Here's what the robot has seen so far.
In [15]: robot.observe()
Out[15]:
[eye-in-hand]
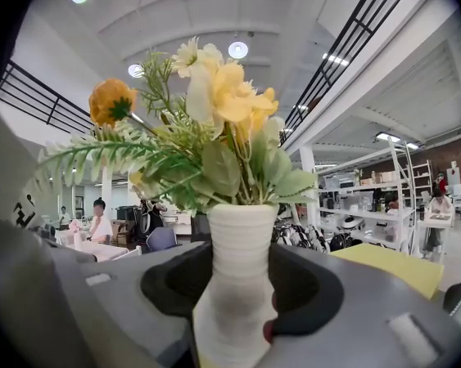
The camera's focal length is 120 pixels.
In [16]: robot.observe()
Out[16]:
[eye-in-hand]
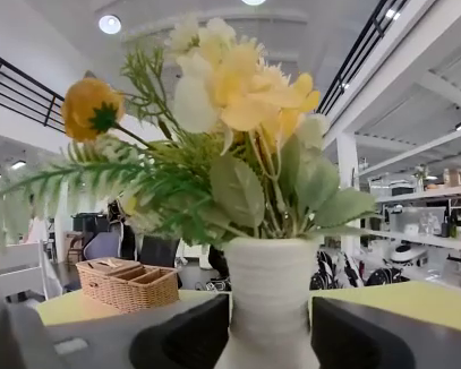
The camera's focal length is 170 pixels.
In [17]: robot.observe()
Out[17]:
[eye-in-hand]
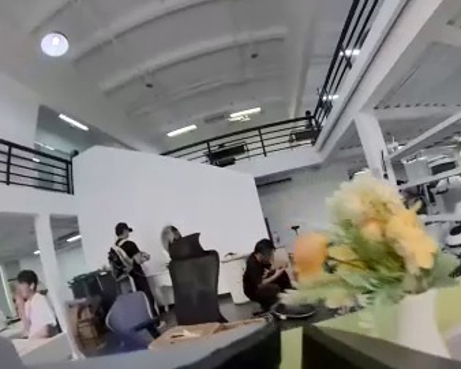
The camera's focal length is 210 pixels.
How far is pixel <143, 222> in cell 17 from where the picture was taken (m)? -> About 3.81 metres.
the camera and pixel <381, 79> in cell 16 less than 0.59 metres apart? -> No.
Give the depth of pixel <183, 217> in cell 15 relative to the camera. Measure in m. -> About 3.56 metres.
